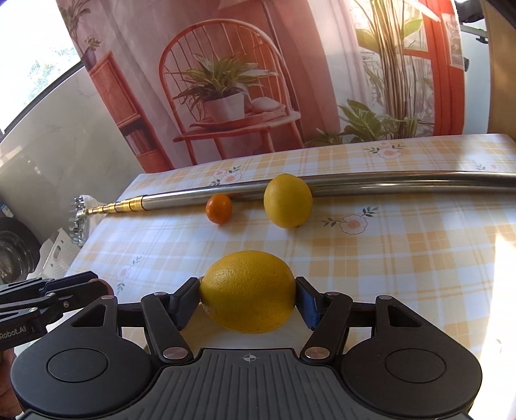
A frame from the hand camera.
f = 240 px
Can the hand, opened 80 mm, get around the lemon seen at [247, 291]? Yes.
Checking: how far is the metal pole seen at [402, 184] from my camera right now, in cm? Depth: 23.8 cm.
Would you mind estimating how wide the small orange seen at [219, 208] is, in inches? It measures about 1.4 in.
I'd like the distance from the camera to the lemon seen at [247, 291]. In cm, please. 11.3 cm or so.
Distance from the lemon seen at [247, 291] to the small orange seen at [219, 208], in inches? The distance is about 8.2 in.
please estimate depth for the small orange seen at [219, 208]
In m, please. Somewhere near 0.311 m.
